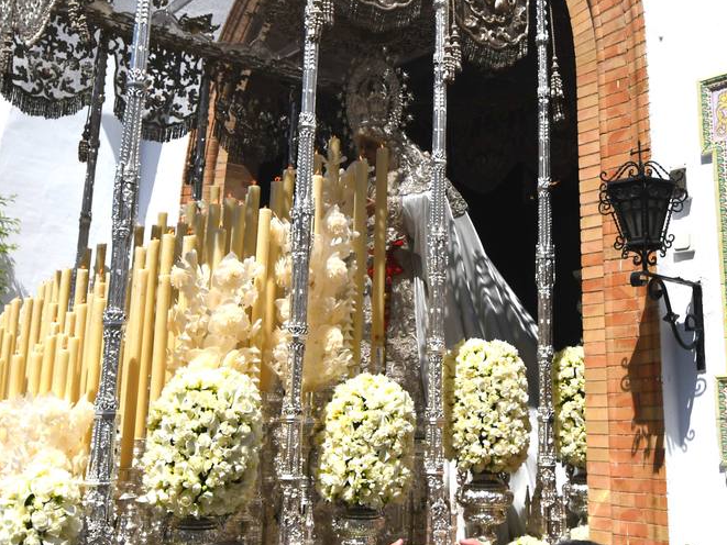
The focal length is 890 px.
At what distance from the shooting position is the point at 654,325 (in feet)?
17.4

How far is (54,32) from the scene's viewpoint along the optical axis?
7557 millimetres

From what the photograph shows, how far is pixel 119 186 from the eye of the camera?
4656 millimetres

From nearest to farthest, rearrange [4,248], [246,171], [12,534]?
[12,534] < [246,171] < [4,248]

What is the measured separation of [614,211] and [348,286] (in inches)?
70.3

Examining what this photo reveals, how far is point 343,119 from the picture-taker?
824 centimetres

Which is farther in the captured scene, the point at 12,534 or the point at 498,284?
the point at 498,284

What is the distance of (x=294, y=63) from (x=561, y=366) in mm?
3705

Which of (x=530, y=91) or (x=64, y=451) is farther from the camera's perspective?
(x=530, y=91)

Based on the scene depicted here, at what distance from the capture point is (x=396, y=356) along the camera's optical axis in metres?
6.40

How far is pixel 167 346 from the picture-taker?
18.1ft

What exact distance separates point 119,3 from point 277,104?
5.59 feet

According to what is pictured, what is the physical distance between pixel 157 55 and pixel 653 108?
4629 millimetres

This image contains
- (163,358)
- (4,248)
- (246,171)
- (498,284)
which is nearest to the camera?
(163,358)

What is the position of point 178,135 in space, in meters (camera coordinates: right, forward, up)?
(-1.72, 8.48, 1.29)

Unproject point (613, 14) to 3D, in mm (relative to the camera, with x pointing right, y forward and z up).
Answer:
(1704, 5868, 1760)

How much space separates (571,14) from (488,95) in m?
3.37

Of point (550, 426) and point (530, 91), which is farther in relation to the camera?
point (530, 91)

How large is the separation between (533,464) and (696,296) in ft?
6.34

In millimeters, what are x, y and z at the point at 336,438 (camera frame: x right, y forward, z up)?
(-143, 5123, -923)

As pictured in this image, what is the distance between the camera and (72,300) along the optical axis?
24.4ft

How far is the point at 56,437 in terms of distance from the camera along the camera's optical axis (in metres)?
5.27

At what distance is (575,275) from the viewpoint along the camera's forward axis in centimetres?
896
